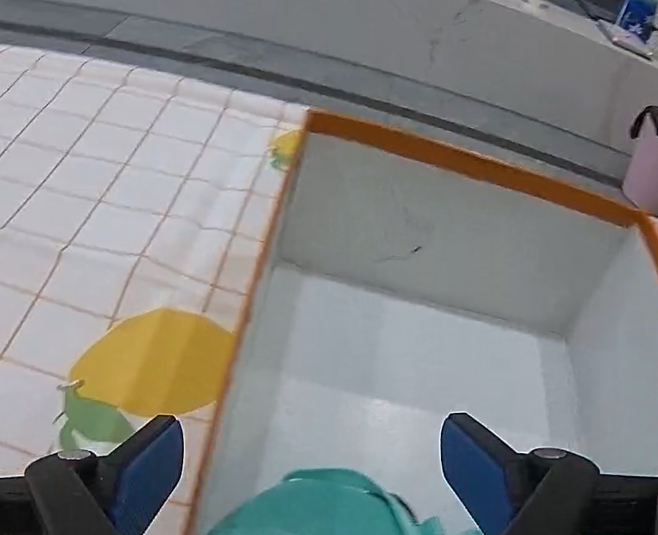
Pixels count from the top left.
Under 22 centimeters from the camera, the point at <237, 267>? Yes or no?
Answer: no
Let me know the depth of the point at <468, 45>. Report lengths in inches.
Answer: Around 60.9 inches.
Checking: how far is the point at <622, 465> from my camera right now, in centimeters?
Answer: 29.0 centimeters, roughly.
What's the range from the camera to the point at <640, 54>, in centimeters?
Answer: Roughly 152.2 centimeters from the viewpoint.
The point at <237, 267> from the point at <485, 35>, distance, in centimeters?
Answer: Close to 138.7 centimeters.
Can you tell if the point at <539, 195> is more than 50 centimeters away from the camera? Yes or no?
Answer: no
